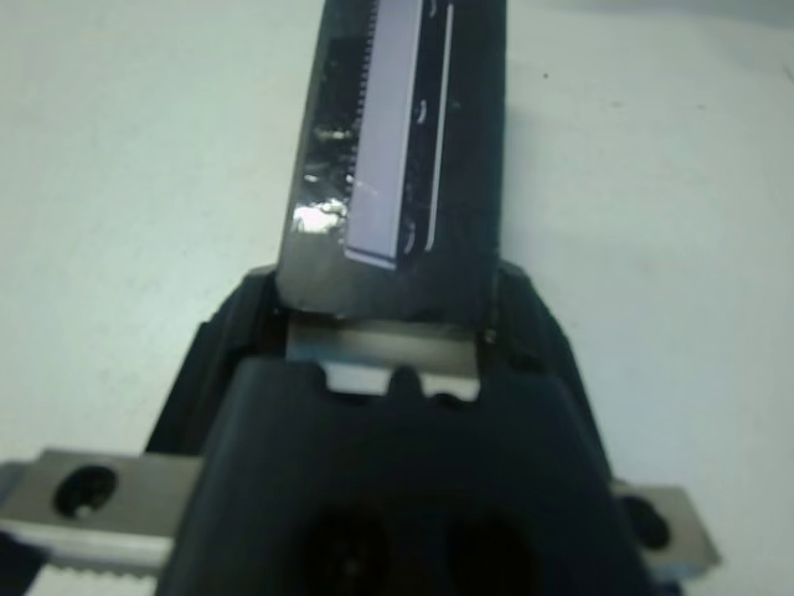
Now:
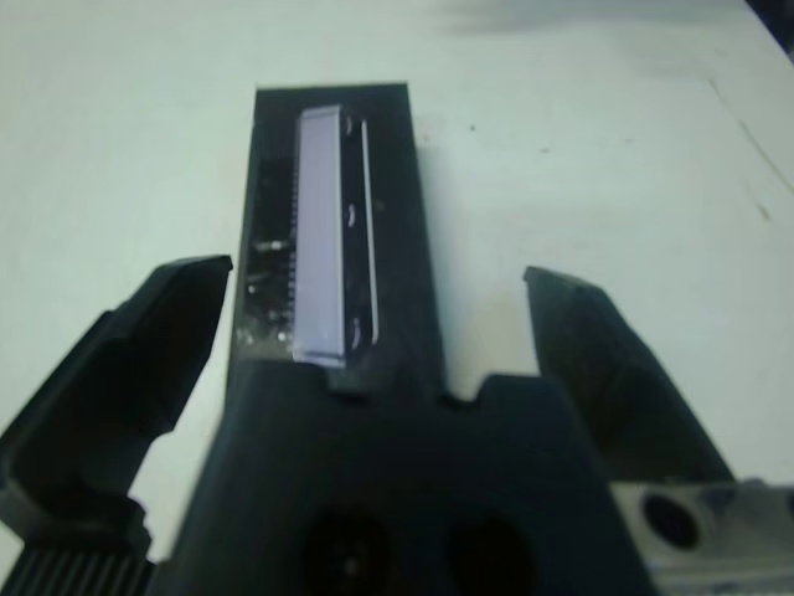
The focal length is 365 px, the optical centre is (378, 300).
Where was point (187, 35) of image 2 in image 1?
out of view
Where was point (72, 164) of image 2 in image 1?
[134, 54]
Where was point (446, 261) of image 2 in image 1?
[523, 197]
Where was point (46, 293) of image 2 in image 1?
[90, 172]
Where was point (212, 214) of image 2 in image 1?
[275, 118]
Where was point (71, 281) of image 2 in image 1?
[118, 163]
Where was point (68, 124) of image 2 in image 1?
[135, 17]
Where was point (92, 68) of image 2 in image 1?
out of view
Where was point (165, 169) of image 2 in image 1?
[230, 69]
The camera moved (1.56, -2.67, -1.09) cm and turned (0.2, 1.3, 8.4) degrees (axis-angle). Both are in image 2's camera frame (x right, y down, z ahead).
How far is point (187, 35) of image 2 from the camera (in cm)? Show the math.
Match in image 1: out of view, so can't triangulate
Depth ≈ 19.5 cm
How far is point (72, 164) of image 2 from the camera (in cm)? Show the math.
Match in image 1: (134, 54)
Lens distortion: small
Without the rotation = (134, 54) rotated by (-0.2, -1.3, -8.4) degrees = (88, 91)
Disparity in y = 91 - 164 = -73 px
Pixels from centre = 91 - 300 = -209 px
Depth = (focal length × move down - pixels from centre × move ahead) / disparity = (365 × (-2.67) - (-209) × (-1.09)) / (-73) = (-974.55 - 227.81) / (-73) = -1202.36 / (-73) = 16.5 cm
